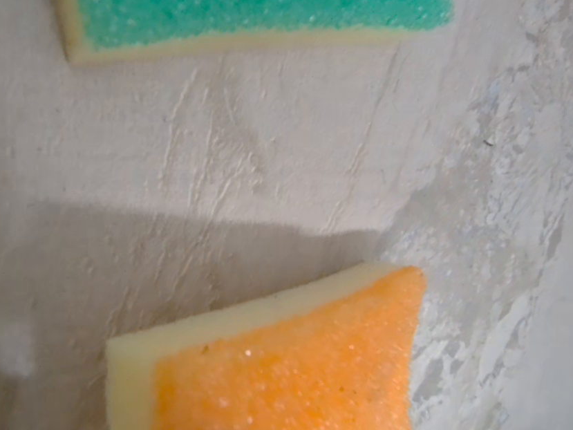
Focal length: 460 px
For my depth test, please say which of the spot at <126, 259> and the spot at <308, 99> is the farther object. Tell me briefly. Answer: The spot at <308, 99>, I'd say.
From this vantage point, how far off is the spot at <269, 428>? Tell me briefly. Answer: Maybe 10.3 cm.
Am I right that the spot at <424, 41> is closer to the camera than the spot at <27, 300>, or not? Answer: No.
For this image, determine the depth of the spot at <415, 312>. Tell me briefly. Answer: About 16.2 cm from the camera.
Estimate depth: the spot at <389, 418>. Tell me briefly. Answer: 15.5 cm or so.
